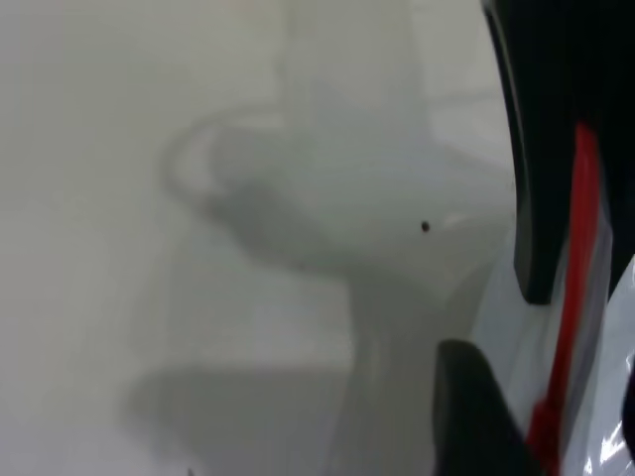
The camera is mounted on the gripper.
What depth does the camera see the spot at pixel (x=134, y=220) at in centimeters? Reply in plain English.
Estimated at 26.2 centimeters.
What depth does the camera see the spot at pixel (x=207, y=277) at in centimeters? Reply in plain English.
Estimated at 26.1 centimeters.
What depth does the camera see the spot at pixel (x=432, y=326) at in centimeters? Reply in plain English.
Estimated at 27.2 centimeters.
